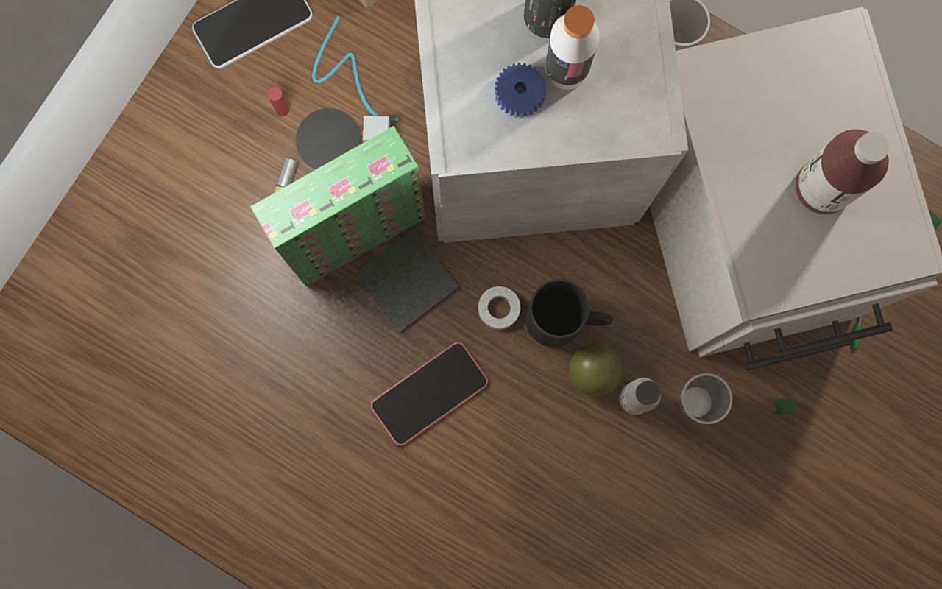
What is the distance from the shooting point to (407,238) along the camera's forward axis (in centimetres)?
172.3

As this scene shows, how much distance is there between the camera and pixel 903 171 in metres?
1.413

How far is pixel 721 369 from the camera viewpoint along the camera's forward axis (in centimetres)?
170.9

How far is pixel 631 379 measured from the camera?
1.706m

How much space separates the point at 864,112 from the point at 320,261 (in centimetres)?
69.5

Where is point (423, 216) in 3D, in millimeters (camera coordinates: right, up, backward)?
(-65, 108, -1716)

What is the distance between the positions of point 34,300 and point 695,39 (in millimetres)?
985

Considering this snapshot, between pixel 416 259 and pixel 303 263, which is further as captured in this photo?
pixel 416 259

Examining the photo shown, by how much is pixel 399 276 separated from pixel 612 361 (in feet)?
1.035

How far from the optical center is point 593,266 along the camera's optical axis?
172.8 cm

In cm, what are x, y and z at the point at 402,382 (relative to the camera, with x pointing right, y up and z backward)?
(-9.4, -12.0, -169.5)

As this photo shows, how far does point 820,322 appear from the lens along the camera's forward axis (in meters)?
1.594

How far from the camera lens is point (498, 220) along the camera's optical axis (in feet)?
5.300

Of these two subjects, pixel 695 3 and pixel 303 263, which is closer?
pixel 303 263

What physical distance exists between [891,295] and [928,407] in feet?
1.218

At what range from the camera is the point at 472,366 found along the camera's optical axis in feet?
5.573

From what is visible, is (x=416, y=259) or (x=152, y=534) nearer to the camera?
(x=416, y=259)
